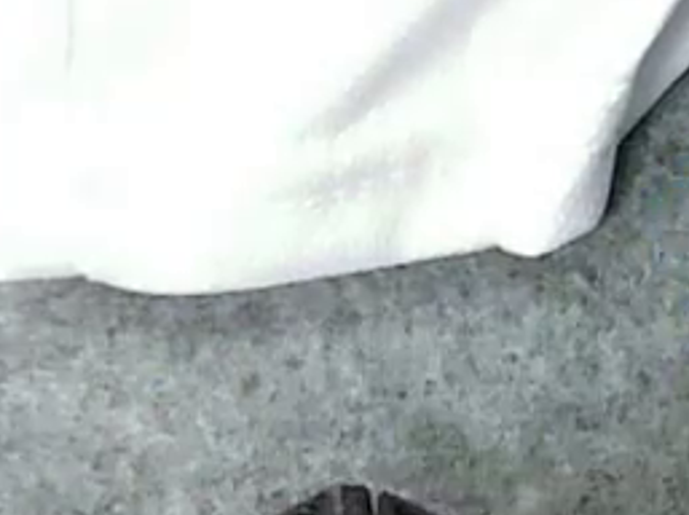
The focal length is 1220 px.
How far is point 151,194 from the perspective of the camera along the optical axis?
13.5 centimetres

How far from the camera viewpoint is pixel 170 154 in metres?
0.135

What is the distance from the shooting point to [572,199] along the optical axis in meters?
0.136

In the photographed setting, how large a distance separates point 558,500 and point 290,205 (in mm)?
44

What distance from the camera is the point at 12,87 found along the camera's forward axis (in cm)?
13.8

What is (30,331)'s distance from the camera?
0.466 ft

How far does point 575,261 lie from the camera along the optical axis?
0.449 ft

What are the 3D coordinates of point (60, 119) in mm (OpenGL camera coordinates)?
(-31, 15, -138)

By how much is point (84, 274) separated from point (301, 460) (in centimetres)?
3.2

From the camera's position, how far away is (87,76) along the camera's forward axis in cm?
13.9

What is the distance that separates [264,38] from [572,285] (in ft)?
0.143

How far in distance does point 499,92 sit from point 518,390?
0.034 metres

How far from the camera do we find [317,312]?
0.455 ft

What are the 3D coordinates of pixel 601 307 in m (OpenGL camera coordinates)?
(0.029, -0.006, -0.136)

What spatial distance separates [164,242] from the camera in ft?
0.437

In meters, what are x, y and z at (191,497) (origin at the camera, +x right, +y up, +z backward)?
(-0.017, -0.027, -0.137)
